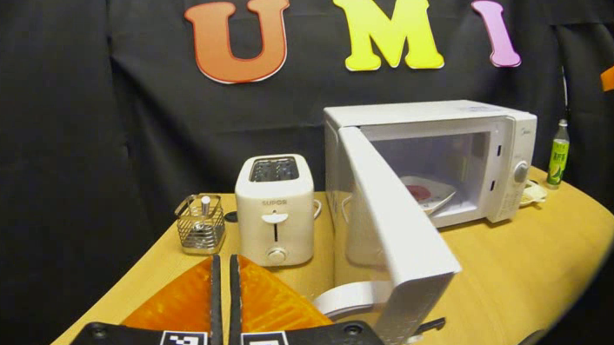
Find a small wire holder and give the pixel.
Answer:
(201, 223)

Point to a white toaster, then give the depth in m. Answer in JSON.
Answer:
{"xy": [275, 209], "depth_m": 0.378}

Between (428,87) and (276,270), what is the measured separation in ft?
2.333

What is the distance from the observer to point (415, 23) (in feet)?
2.302

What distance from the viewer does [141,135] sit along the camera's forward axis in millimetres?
676

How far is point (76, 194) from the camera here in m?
0.530

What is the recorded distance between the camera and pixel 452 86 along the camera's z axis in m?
0.765

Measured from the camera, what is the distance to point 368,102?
75.5cm

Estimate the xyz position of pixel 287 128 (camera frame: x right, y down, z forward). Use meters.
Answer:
(-0.051, -0.135, 0.738)

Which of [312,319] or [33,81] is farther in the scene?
[33,81]

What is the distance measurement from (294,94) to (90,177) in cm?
60.8

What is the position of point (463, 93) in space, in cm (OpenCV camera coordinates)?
(53.0, -25.9, 77.2)

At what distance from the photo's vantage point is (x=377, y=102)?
759 mm

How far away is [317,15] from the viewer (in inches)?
26.16

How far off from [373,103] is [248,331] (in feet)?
2.501

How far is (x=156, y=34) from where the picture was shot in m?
0.600

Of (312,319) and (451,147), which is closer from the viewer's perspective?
(312,319)

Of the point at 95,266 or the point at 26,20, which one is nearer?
the point at 26,20

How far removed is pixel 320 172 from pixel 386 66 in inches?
15.61
